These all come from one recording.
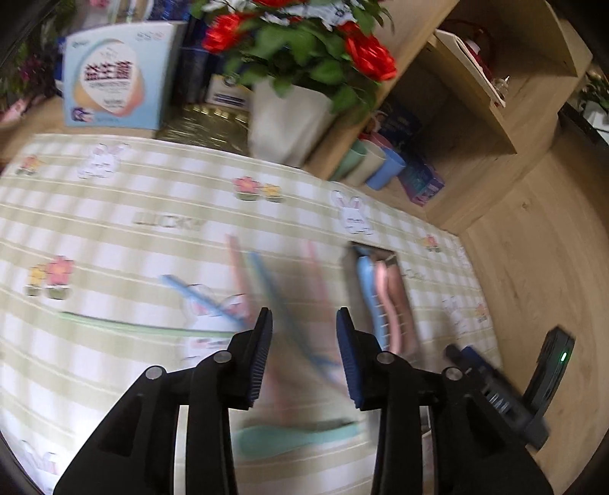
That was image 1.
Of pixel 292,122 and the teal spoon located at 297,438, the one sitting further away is pixel 292,122.
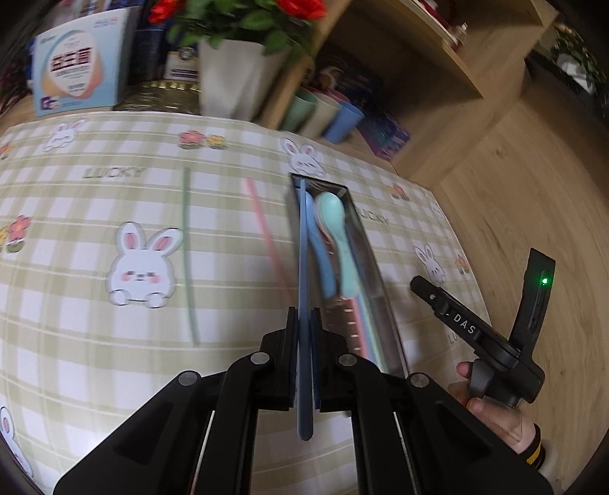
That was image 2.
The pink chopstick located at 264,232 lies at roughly 27.5 centimetres from the camera.
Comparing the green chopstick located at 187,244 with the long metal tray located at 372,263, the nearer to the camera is the green chopstick.
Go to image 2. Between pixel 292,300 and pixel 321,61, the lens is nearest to pixel 292,300.
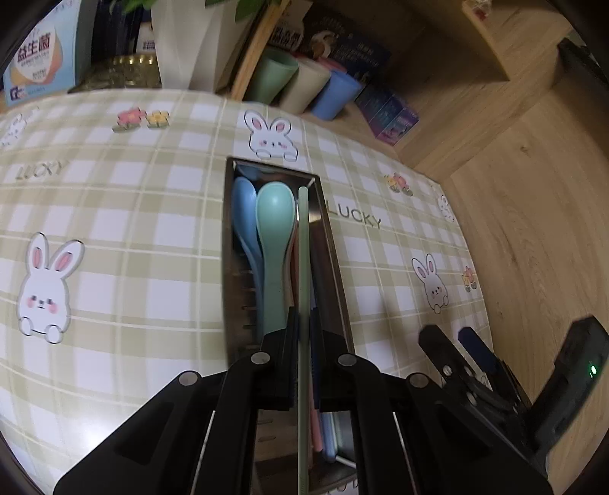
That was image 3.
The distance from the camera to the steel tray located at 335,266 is 19.3 centimetres.
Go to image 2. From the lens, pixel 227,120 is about 36.1 centimetres away.
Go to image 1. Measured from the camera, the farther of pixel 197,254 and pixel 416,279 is pixel 416,279.
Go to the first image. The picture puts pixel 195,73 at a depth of 38.1 centimetres.
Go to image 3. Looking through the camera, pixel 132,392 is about 11.2 centimetres away.
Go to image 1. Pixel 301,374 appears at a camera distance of 23.2 centimetres.
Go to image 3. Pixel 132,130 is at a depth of 19.5 centimetres.
